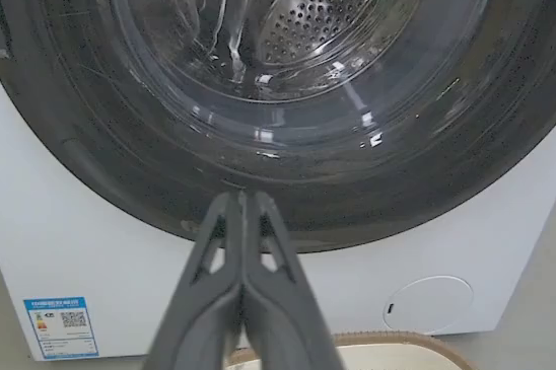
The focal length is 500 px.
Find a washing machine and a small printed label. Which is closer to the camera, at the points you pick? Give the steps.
Washing machine: at (295, 11), depth ≈ 45.5 cm
Small printed label: at (61, 320), depth ≈ 59.2 cm
Depths: 45.5 < 59.2
Closer: washing machine
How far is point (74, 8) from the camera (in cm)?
38.4
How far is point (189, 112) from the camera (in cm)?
47.1
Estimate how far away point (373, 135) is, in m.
0.470
